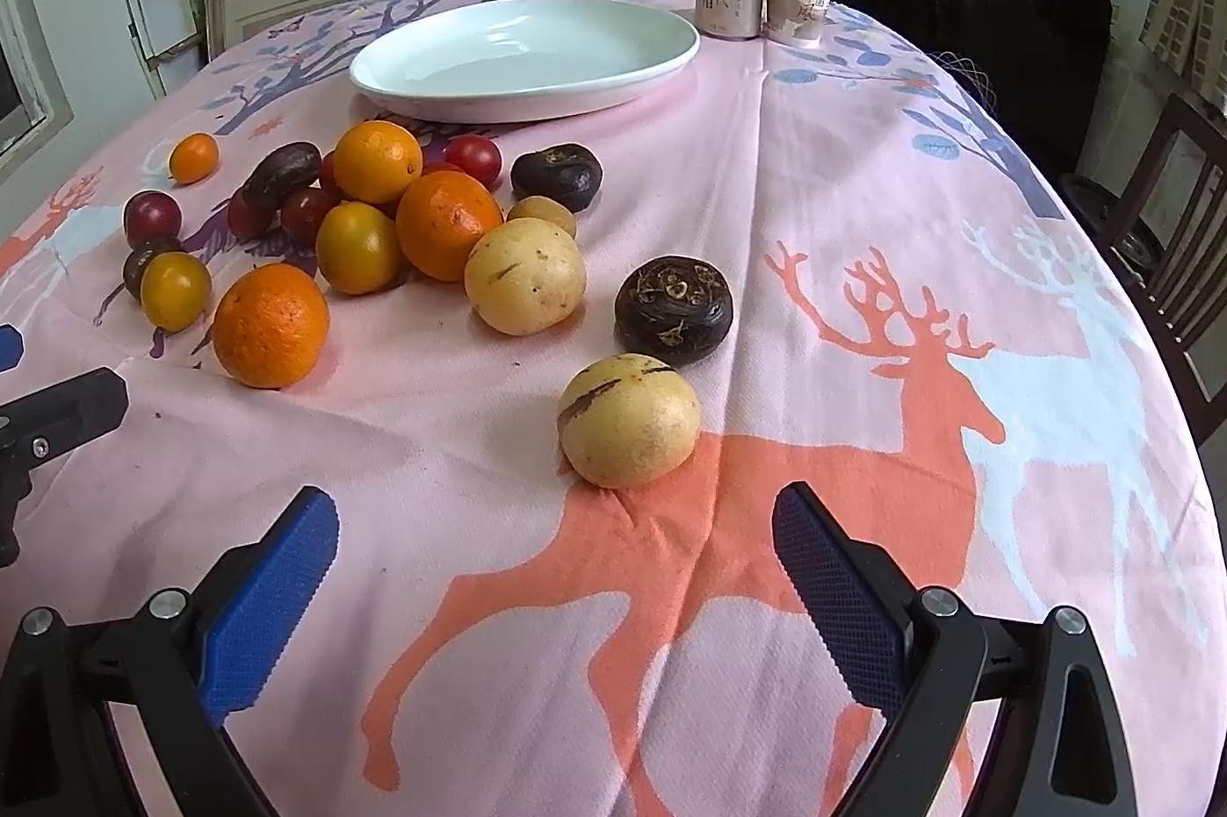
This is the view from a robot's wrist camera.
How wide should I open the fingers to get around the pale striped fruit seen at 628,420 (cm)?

To fit around the pale striped fruit seen at 628,420, the fingers should spread 4 centimetres.

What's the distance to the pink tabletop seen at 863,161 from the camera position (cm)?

From the viewpoint of this photo, the pink tabletop seen at 863,161 is 26 centimetres away.

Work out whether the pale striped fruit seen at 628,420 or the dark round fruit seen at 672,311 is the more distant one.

Between the pale striped fruit seen at 628,420 and the dark round fruit seen at 672,311, the greater distance from the camera belongs to the dark round fruit.

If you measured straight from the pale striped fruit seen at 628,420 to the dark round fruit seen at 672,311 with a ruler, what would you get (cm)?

The actual distance between the pale striped fruit seen at 628,420 and the dark round fruit seen at 672,311 is close to 5 centimetres.

